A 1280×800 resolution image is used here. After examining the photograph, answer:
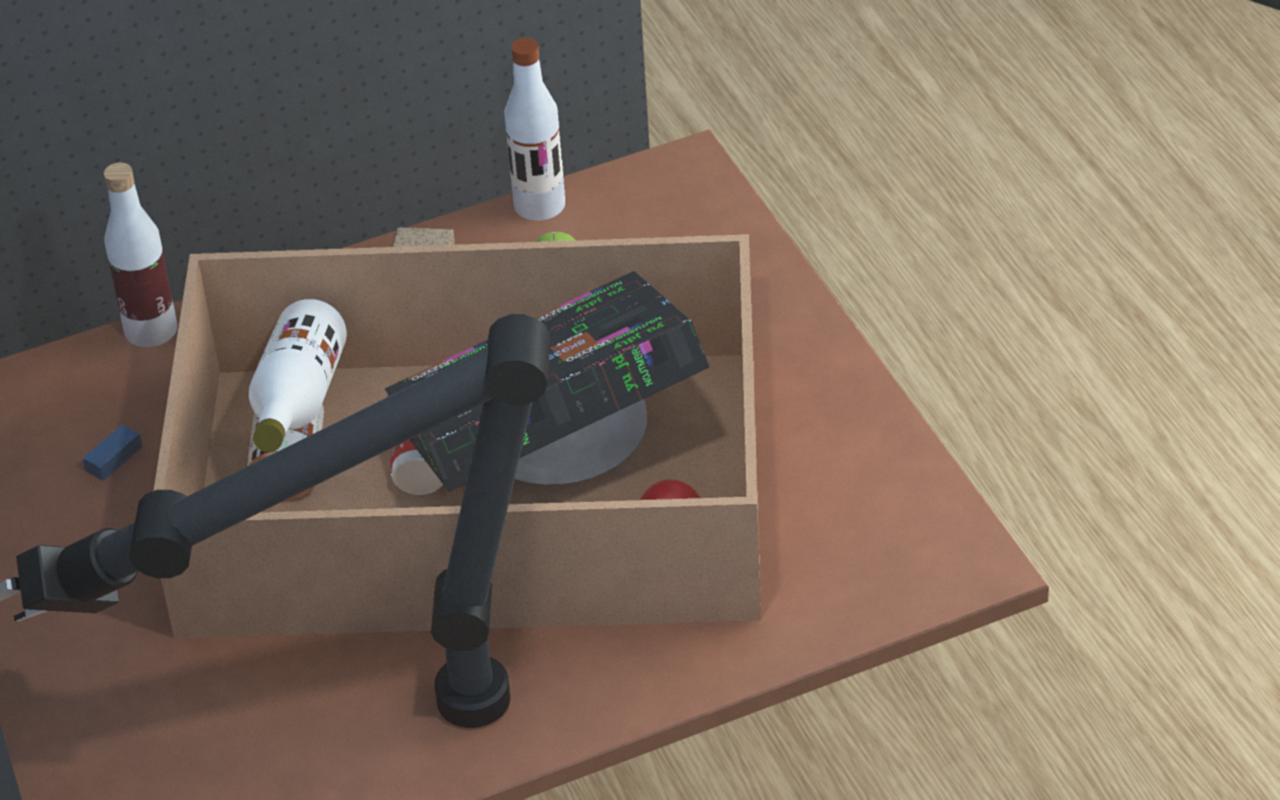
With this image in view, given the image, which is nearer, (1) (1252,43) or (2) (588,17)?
(2) (588,17)

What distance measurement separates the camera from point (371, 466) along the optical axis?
3.52 metres

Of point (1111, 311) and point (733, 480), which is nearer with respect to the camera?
point (733, 480)

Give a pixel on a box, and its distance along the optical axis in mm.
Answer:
(112,452), 3527 mm

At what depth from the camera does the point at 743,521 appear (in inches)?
127.36

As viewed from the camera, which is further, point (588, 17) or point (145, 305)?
point (588, 17)

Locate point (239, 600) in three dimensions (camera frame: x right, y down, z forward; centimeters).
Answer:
(-40.5, 20.3, 331.8)

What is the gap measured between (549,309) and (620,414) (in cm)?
14.0

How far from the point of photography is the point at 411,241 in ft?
12.25

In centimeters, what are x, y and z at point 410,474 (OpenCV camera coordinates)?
(-24.1, 7.8, 345.6)

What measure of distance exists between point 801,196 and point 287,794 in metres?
1.89

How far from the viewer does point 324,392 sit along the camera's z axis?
133.76 inches

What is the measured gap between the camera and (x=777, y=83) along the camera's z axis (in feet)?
16.61

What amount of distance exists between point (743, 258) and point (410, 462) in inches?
16.24

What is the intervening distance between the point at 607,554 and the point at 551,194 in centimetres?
64.5

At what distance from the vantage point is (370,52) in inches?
153.70

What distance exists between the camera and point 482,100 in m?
4.02

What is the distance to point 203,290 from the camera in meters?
3.55
